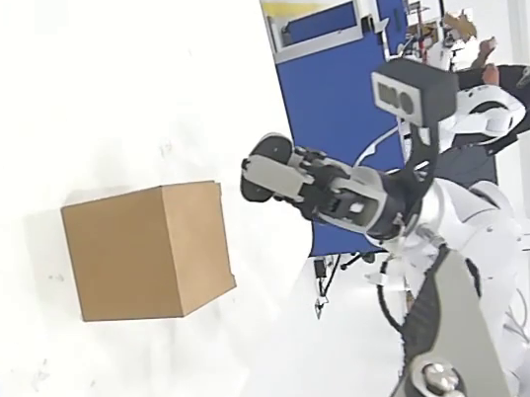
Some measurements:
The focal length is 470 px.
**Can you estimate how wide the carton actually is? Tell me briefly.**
The carton: about 4.3 in.

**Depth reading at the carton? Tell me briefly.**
Close to 11.6 in.

